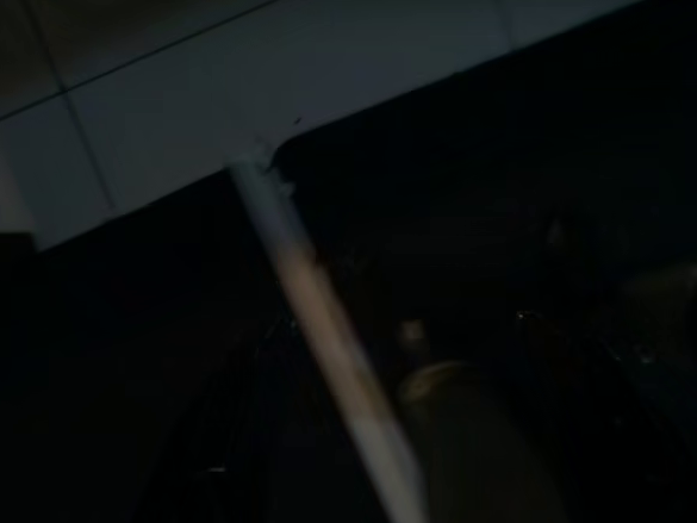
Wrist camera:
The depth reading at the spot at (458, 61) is 639 mm.
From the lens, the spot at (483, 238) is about 642 mm away.
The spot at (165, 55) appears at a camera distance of 675 mm.
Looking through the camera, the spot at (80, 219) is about 696 mm away.
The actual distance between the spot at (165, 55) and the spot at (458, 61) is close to 402 mm.
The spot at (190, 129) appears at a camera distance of 673 mm.
